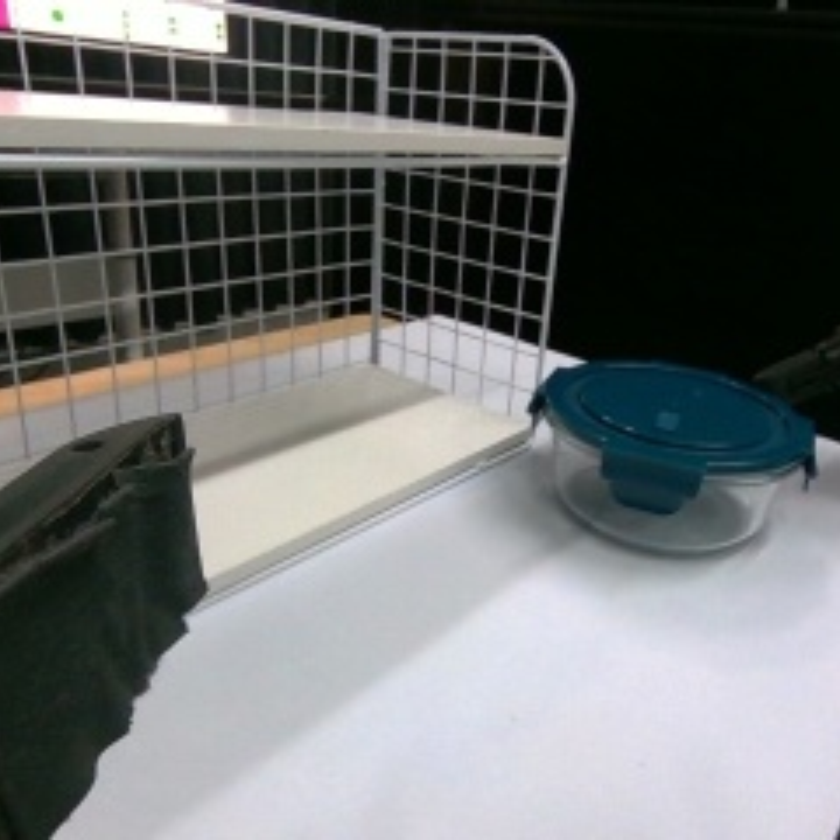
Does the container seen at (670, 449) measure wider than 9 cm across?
Yes.
